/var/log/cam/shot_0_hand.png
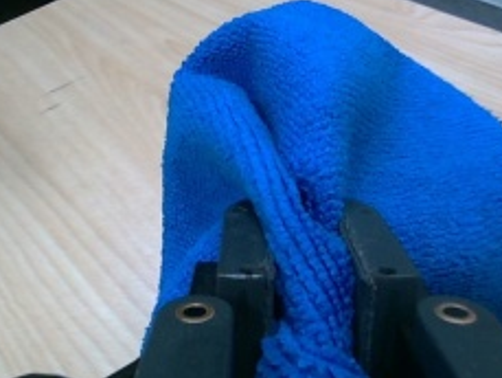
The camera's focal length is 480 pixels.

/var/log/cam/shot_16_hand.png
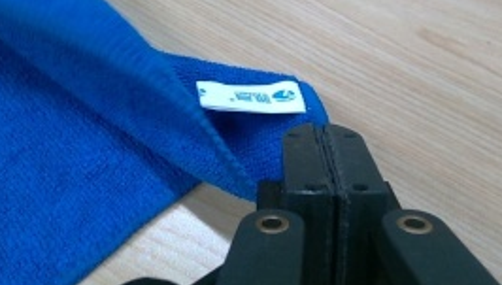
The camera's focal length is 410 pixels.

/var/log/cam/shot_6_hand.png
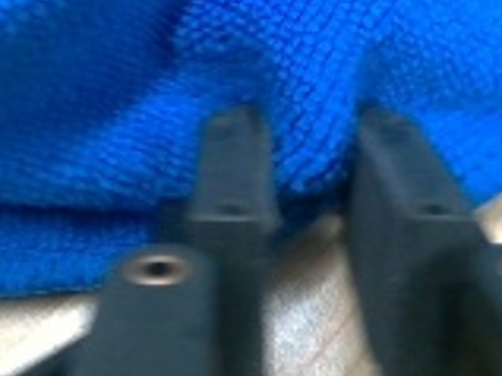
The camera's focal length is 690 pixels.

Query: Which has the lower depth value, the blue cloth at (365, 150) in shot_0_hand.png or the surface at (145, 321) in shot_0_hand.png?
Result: the blue cloth at (365, 150) in shot_0_hand.png
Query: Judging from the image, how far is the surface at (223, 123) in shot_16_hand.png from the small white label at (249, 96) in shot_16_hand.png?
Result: 19 mm
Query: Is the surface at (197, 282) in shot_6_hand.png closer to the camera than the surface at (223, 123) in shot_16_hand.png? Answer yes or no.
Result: yes
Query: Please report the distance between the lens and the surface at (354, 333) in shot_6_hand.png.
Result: 110 mm
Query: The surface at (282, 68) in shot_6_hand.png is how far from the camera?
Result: 94 mm
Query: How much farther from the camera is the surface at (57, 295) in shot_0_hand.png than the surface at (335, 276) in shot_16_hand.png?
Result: 177 mm
